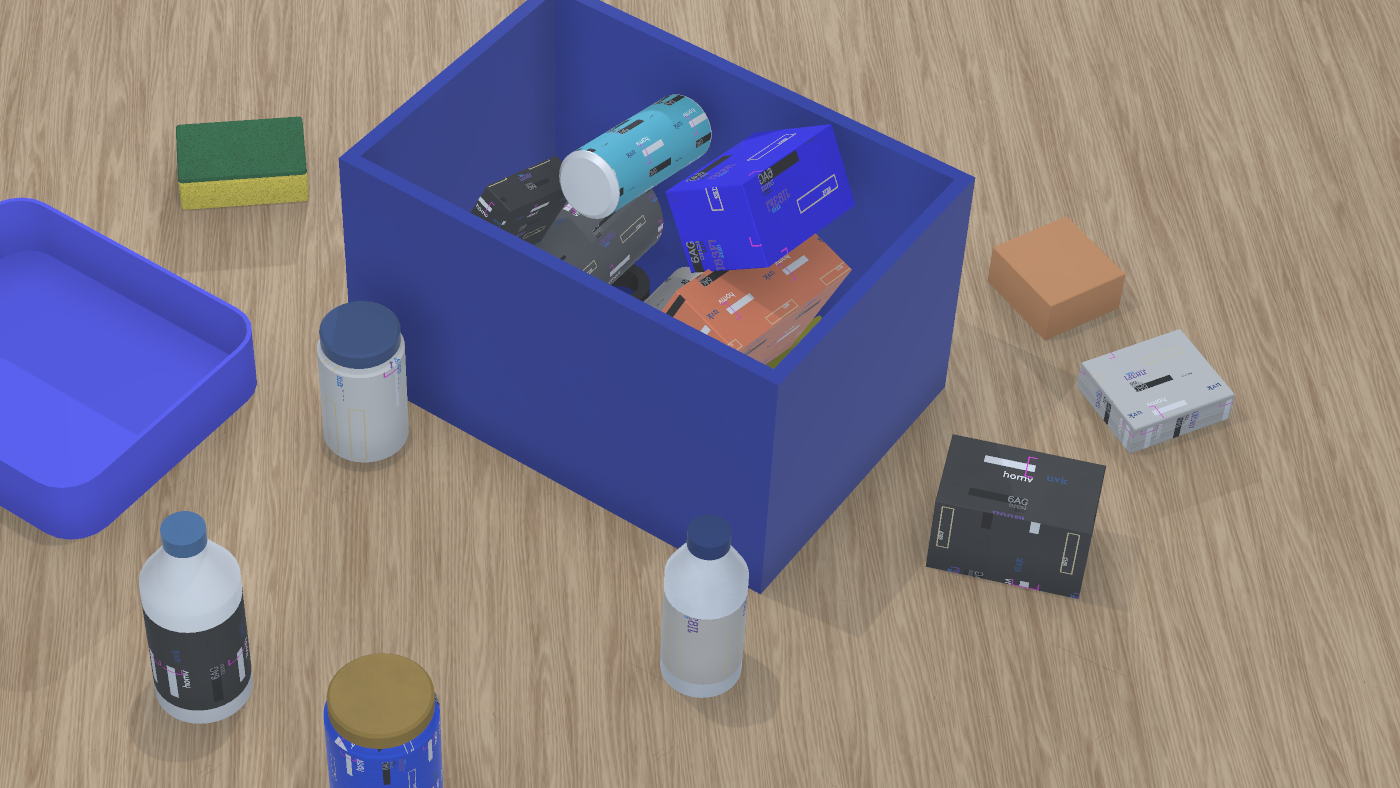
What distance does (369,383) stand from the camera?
6.977 ft

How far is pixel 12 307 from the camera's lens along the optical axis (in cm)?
228.9

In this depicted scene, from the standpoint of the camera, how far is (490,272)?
6.813ft

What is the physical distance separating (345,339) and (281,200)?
11.86 inches

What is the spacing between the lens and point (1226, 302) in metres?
2.351

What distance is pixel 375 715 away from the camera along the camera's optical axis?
73.95 inches

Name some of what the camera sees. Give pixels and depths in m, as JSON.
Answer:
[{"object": "bottle", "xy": [195, 623], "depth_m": 1.943}, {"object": "jar", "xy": [383, 725], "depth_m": 1.873}]

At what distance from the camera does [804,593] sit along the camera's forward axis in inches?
83.61

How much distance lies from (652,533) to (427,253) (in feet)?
0.870

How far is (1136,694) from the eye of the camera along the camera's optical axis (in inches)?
81.56

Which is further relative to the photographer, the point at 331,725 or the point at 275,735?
the point at 275,735

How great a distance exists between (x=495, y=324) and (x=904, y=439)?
0.339 metres

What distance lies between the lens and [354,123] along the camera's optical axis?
245.9cm

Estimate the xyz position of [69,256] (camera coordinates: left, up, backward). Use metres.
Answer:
(0.500, 0.109, -2.315)

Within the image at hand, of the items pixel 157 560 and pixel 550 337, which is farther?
pixel 550 337

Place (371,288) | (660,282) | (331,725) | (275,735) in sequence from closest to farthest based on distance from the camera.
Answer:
(331,725) < (275,735) < (371,288) < (660,282)

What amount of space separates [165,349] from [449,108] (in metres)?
0.300

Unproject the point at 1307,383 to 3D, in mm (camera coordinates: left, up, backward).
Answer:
(-477, 8, -2292)
